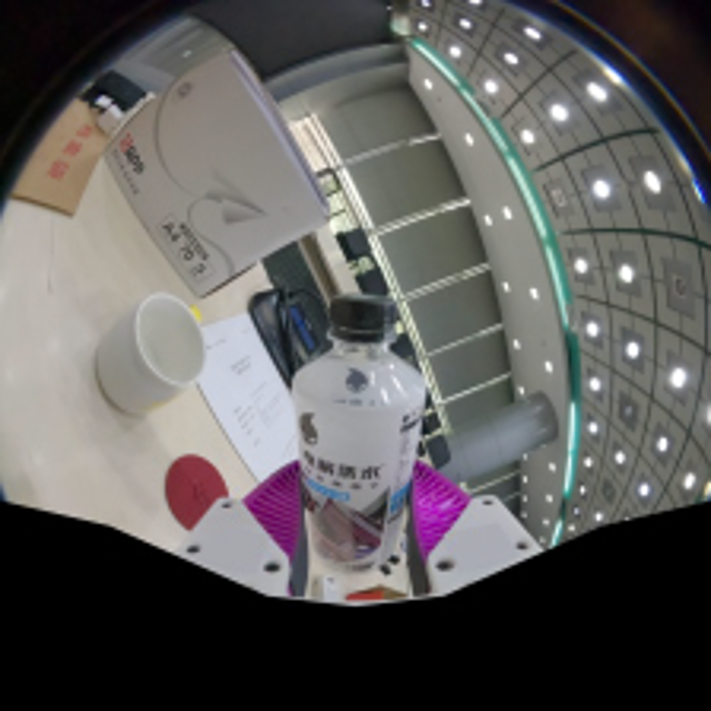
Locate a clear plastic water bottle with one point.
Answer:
(357, 407)

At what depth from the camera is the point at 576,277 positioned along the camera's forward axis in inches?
89.62

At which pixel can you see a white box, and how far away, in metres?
(217, 166), 0.228 metres

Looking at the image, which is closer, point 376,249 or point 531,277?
point 531,277

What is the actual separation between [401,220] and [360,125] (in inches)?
79.27

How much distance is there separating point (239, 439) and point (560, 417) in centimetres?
511.9

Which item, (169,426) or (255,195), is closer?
(169,426)

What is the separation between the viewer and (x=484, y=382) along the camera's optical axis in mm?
6062

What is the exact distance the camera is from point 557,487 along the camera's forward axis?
4235 millimetres

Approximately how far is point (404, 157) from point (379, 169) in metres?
0.54

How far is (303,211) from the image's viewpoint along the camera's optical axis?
0.29 meters

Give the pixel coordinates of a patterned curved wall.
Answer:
(604, 223)

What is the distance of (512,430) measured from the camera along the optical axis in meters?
4.08

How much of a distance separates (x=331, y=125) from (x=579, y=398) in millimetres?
5978

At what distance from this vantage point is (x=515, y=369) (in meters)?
5.52

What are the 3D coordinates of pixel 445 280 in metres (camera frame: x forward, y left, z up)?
(5.012, -1.700, 1.401)

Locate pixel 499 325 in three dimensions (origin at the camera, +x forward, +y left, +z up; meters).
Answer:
(5.418, -3.081, 0.618)

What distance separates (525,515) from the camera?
703.0cm

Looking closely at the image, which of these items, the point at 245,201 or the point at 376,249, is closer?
the point at 245,201

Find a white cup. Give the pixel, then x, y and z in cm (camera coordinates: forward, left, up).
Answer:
(150, 347), at (22.1, 20.8, 0.6)

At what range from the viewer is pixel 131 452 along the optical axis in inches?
6.79
